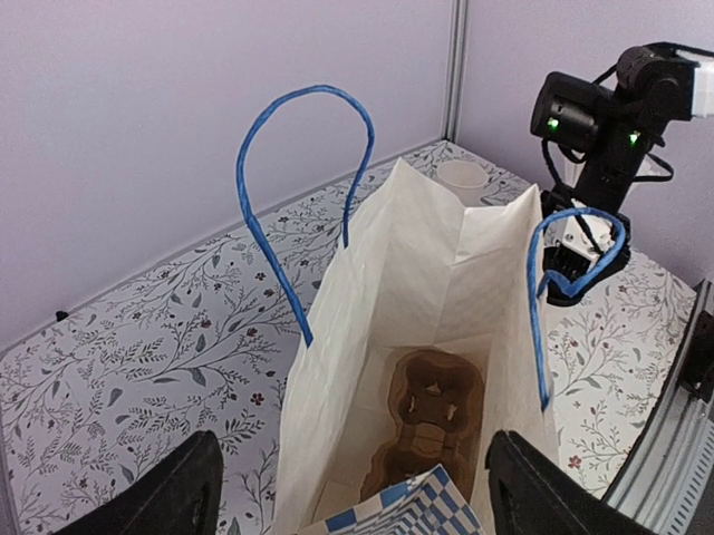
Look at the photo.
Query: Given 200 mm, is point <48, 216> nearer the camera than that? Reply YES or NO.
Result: NO
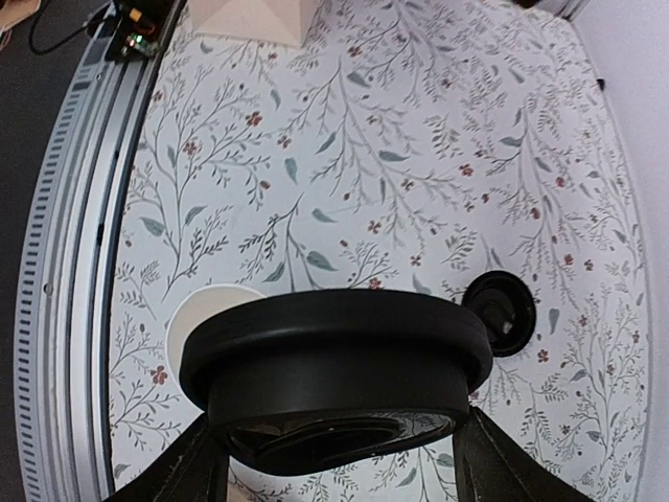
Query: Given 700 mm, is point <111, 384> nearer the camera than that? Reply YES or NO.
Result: YES
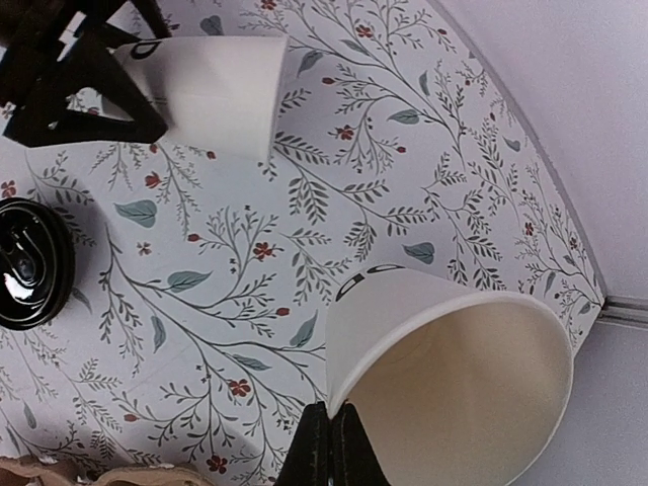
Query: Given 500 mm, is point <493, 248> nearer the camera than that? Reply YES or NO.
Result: YES
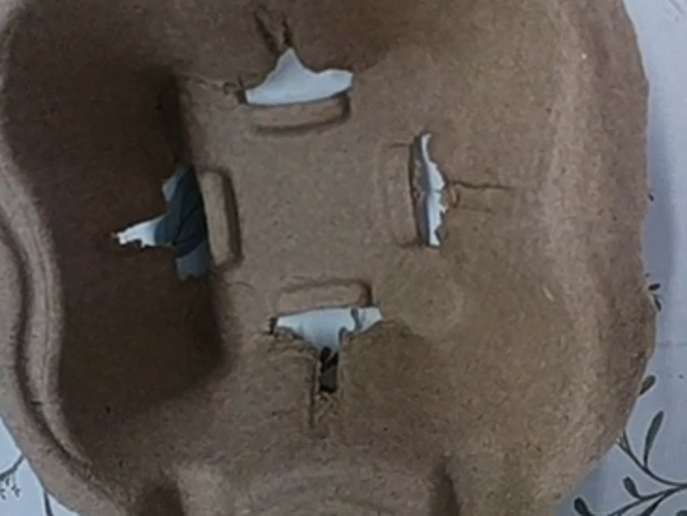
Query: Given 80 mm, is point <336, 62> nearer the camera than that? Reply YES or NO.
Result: NO
